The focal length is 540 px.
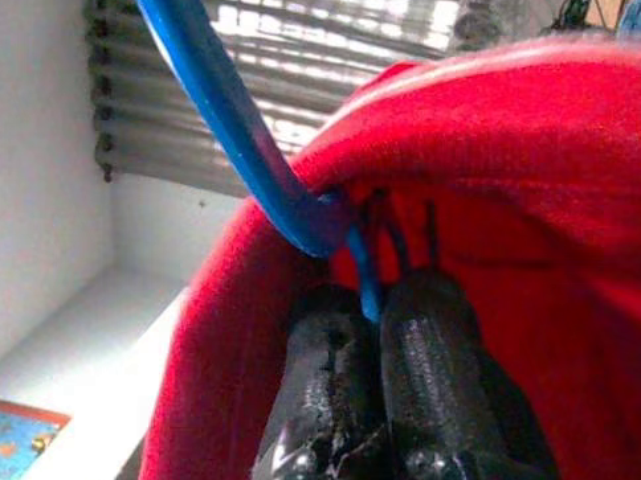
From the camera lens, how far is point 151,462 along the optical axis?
9.5 cm

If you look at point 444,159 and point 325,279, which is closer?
point 444,159

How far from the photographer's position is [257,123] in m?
0.06

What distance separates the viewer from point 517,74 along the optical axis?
7.5cm

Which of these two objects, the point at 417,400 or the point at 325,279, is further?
the point at 325,279

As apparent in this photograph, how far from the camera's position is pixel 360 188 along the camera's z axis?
3.22 inches

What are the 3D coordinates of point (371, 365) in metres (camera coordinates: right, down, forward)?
(0.007, 0.017, 0.073)

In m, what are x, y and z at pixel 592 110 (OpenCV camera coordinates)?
(0.035, -0.017, 0.067)

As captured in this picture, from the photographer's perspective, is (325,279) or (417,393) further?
(325,279)

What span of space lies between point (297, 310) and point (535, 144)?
4.4cm

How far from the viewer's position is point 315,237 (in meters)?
0.07

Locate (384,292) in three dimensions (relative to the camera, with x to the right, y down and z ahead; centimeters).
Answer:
(1.1, 0.9, 9.0)

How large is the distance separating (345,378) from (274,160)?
29mm

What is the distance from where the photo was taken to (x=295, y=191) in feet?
0.23

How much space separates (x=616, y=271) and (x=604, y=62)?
0.124 feet

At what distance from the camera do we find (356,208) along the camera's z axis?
0.274 ft

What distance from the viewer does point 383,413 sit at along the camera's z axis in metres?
0.07

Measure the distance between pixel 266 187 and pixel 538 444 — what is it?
4.4 cm

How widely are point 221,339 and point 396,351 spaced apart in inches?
1.22

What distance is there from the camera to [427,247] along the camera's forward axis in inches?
4.15
